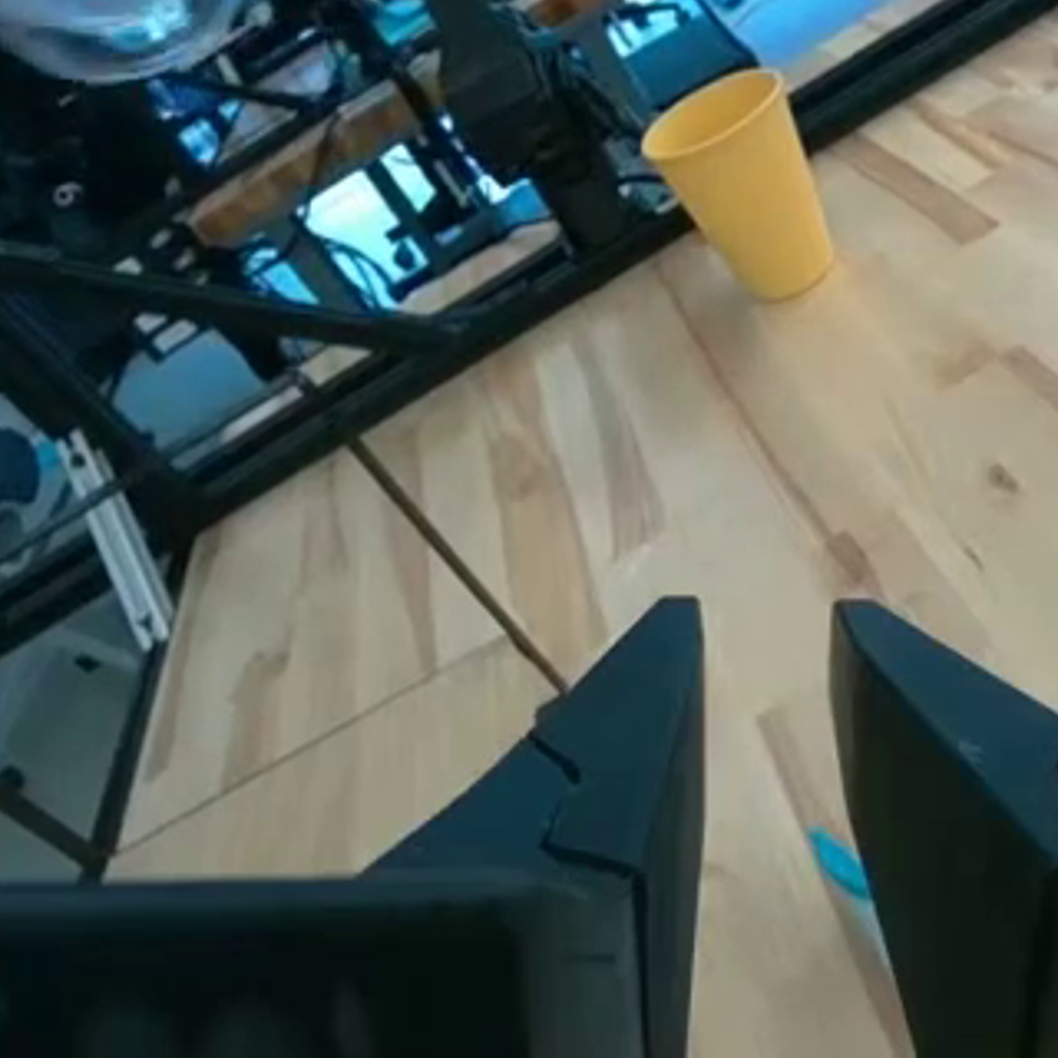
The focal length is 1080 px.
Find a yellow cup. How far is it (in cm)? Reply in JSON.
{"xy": [719, 143], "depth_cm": 54.6}
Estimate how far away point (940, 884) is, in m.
0.079
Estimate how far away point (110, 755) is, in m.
0.602
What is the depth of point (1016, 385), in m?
0.465
